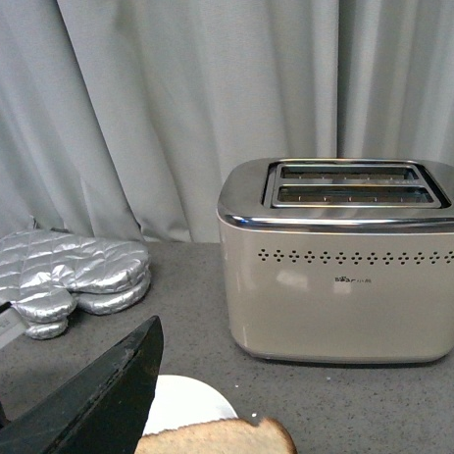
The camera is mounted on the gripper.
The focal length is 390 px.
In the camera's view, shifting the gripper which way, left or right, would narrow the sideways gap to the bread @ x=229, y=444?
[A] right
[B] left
[B]
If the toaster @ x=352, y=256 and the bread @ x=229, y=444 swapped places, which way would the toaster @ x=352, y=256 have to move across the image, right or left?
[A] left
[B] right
[A]
